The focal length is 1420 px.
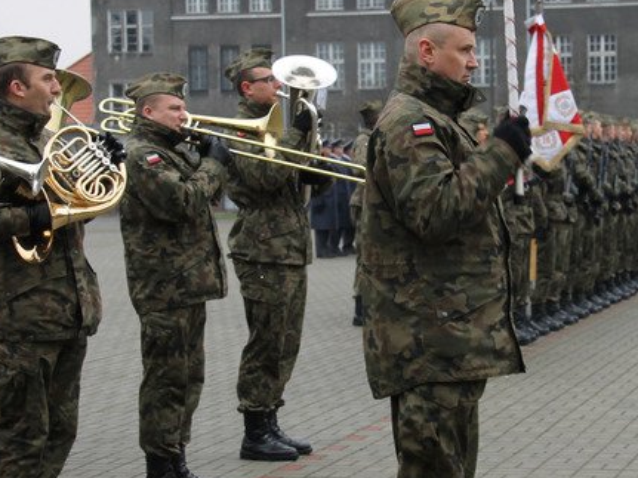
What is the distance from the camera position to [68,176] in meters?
6.01

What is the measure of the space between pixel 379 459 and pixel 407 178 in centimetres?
350

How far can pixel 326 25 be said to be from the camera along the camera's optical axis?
59.3 m

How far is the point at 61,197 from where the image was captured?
5.85 meters

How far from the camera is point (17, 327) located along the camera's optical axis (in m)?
5.68

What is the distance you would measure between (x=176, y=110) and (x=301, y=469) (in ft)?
6.45

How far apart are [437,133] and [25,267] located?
2072mm

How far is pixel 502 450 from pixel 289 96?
2.24m

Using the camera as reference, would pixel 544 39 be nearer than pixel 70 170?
Yes

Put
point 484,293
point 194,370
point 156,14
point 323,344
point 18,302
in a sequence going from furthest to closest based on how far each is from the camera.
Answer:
point 156,14 > point 323,344 > point 194,370 > point 18,302 > point 484,293

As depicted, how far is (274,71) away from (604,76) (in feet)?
169

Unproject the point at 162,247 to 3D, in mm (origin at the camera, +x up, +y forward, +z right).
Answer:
(-41, 6689, -727)

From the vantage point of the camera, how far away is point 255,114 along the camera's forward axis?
305 inches

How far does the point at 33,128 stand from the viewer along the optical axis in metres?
5.90

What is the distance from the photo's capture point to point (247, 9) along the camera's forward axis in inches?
2356

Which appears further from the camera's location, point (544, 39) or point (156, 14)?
point (156, 14)

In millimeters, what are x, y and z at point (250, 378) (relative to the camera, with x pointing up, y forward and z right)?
(-731, 7527, -356)

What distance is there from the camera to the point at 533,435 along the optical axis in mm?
8063

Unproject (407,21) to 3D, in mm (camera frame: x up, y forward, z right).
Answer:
(707, 4608, 288)

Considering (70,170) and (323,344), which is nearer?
(70,170)

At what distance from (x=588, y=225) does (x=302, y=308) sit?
7.55 metres

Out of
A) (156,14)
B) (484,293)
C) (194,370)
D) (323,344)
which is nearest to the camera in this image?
(484,293)

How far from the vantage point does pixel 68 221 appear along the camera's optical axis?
18.9ft
